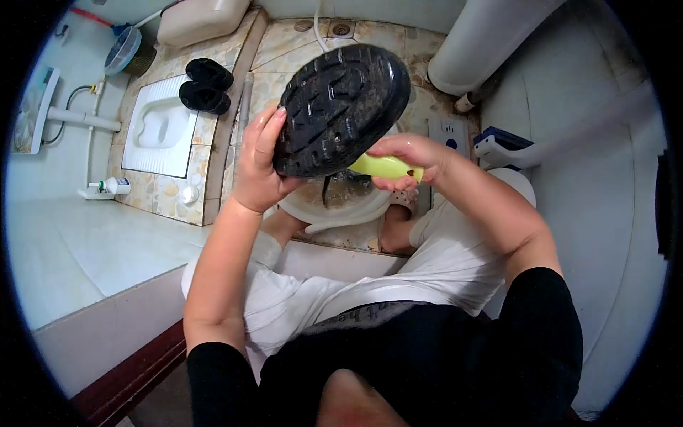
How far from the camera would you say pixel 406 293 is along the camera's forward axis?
0.32m

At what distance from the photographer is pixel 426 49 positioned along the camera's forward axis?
60.9cm

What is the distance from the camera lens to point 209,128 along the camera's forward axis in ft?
1.93

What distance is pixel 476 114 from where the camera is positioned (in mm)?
592

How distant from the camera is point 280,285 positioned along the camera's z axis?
36.3 cm

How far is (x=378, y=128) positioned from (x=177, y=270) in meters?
0.38

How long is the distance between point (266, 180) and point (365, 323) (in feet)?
0.64

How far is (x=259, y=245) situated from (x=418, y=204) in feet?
1.51

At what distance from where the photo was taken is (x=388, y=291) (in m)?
0.32

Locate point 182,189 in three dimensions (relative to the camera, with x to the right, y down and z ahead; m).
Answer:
(-0.534, -0.052, 0.603)

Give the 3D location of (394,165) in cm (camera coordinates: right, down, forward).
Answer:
(7.0, -5.1, 27.1)

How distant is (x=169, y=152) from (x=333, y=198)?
2.082ft

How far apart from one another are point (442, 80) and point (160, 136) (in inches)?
47.52

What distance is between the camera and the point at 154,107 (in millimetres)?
758

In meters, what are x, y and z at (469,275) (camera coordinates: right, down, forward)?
(0.216, 0.116, 0.303)

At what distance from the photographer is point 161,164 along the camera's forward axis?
0.61 m

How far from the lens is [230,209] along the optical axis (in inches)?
9.91
